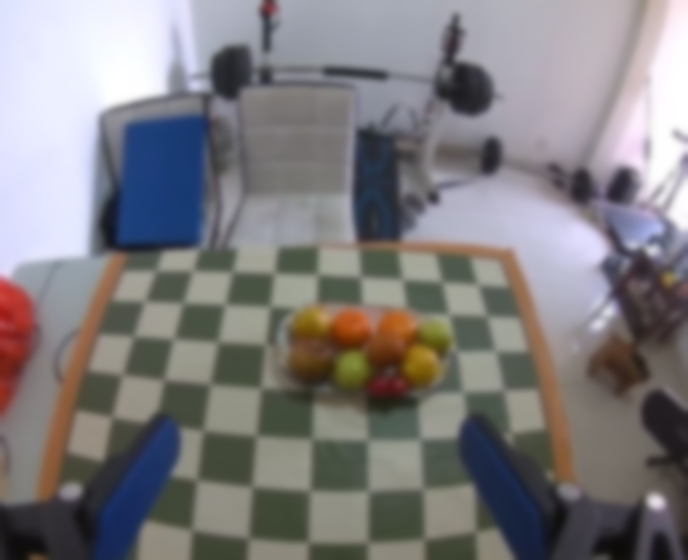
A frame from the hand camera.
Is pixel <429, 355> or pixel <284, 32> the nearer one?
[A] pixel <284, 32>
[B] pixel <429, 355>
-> [B]
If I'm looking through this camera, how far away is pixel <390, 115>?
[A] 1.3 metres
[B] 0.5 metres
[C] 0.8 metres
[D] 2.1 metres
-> [D]
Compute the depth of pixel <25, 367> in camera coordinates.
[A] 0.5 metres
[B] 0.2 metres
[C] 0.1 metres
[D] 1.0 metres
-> [A]
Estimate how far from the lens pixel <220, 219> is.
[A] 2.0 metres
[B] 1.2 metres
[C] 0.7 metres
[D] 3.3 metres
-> [B]
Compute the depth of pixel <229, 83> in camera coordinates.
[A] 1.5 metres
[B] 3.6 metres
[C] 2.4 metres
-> [A]
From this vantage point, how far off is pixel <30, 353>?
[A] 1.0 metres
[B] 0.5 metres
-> [B]
